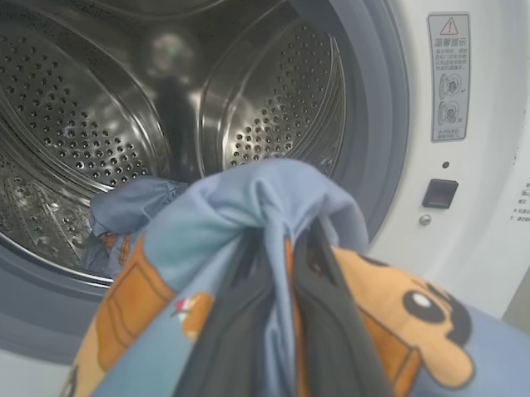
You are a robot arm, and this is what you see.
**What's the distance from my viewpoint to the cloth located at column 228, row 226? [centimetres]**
9.3 centimetres

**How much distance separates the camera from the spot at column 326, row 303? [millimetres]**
73 millimetres

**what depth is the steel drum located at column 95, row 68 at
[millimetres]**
546 millimetres

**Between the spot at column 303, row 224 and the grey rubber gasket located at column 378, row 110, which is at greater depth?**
The grey rubber gasket located at column 378, row 110

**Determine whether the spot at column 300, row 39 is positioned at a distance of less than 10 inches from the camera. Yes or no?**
No

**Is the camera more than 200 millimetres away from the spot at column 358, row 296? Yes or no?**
No

